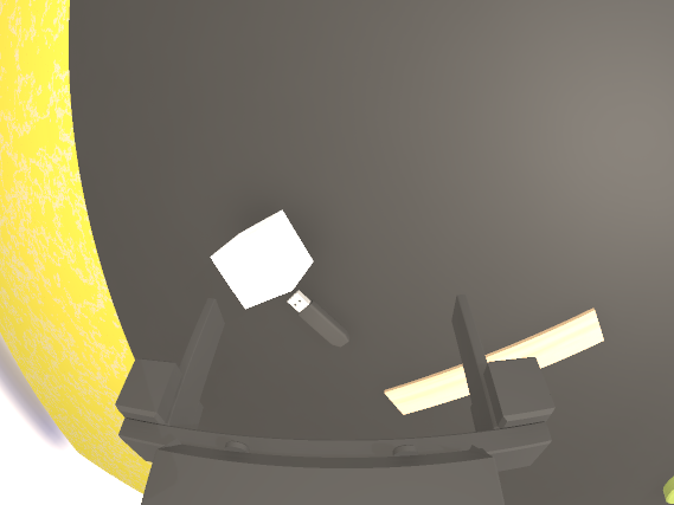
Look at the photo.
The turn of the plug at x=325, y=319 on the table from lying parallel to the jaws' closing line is 45°.
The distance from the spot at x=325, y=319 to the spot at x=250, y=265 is 73 mm.
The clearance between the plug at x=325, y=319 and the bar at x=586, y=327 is 57 mm.
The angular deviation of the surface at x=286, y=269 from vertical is 1°.
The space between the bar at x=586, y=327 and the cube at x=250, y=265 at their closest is 122 mm.
